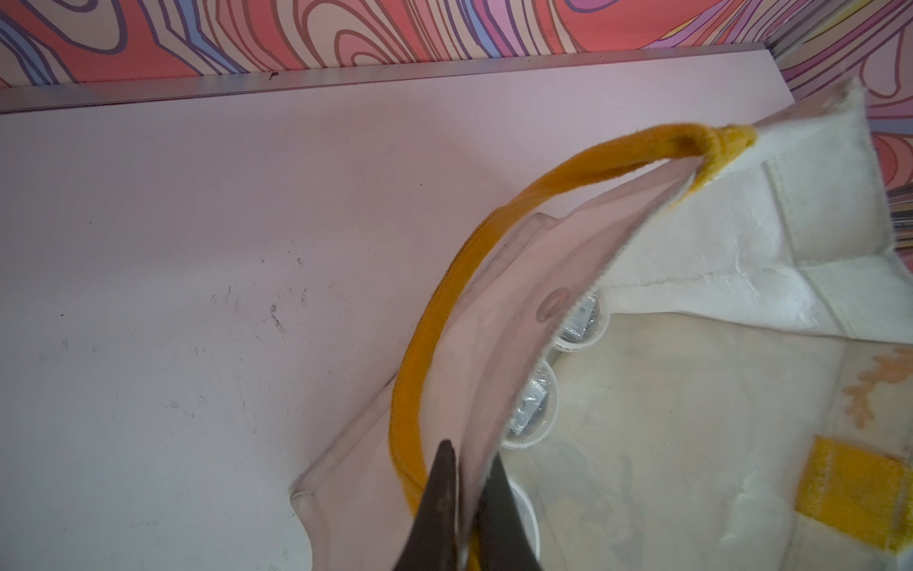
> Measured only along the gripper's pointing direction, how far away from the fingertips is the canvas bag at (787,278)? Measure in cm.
Around 9.2 centimetres forward.
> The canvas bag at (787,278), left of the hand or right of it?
Right, judging by the image.
